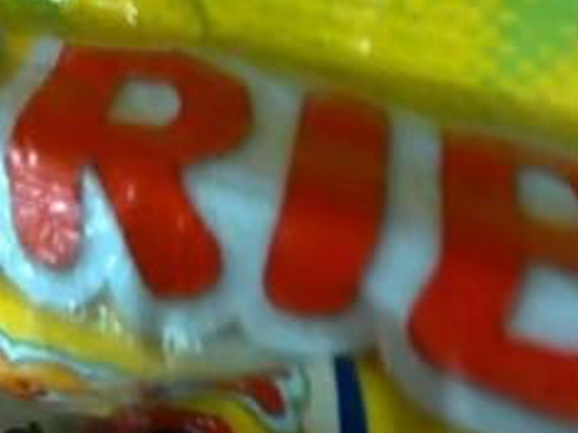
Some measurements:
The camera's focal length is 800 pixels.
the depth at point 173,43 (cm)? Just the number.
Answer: 7.3
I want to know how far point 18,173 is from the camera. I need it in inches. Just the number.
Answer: 2.6
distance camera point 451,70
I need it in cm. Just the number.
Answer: 7.2
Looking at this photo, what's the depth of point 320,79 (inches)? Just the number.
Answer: 2.9
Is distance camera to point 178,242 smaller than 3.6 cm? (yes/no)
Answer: no
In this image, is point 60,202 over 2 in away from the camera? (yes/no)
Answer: yes
